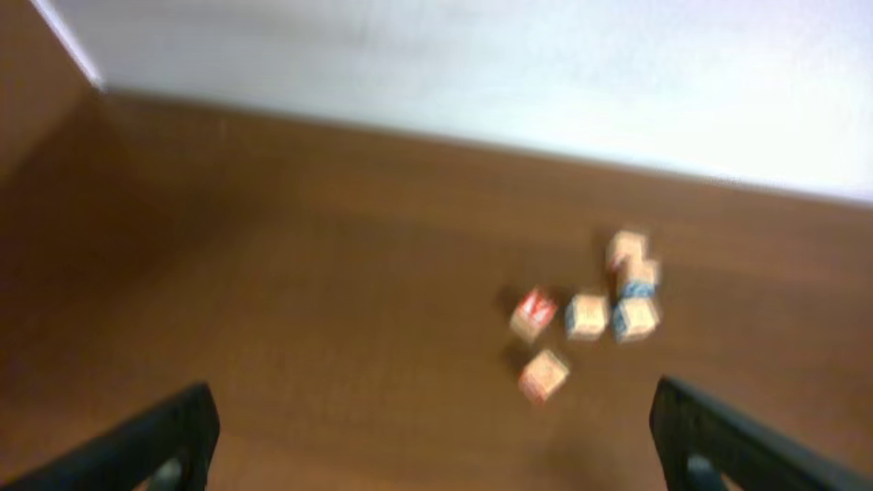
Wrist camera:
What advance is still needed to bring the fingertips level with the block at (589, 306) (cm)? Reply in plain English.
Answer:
The forward offset of the block at (589, 306) from the gripper's fingertips along the tool axis is 31.1 cm.
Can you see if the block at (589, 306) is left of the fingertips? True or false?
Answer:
False.
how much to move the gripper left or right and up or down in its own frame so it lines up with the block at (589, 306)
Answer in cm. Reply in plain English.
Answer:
The alignment correction needed for the block at (589, 306) in gripper coordinates is 15.6 cm right and 18.2 cm down.
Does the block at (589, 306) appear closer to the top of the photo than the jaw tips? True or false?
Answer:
True.
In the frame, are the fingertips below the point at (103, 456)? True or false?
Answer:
False.
